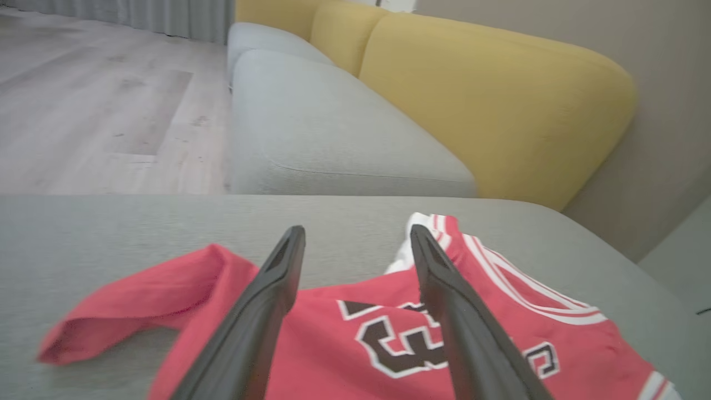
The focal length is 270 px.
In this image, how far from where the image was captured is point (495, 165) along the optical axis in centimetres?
70.2

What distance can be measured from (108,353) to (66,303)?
5.1cm

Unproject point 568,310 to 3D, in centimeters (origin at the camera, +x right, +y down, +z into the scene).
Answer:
(22.0, 10.1, 27.3)

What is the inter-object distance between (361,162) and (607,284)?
17.01 inches

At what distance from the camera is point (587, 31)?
76.3 cm

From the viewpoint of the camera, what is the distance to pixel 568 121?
584 millimetres

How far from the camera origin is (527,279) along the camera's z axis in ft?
0.993

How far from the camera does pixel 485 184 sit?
2.382ft

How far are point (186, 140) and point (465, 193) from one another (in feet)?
3.552

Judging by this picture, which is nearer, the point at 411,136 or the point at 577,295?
the point at 577,295

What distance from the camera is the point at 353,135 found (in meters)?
0.606

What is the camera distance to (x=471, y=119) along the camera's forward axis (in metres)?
0.770

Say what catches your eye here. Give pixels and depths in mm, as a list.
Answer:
- red cloth [222, 283]: 157 mm
- yellow backrest [499, 110]: 693 mm

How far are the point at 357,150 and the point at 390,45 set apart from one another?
887 mm

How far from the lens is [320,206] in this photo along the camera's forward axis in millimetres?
338

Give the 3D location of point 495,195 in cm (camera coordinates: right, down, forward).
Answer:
(36.9, -4.6, 71.0)

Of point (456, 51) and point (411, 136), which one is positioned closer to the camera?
point (411, 136)

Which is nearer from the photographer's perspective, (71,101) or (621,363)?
(621,363)
